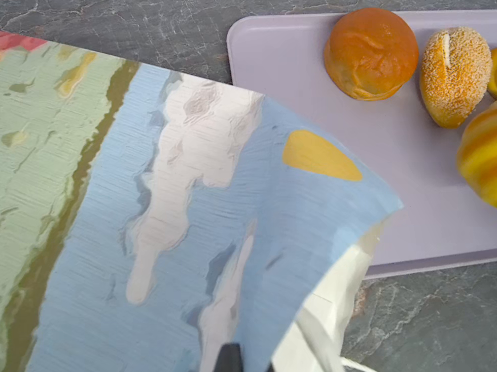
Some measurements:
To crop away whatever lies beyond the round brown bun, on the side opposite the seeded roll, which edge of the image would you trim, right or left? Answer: Left
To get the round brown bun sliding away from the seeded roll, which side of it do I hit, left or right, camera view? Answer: Right
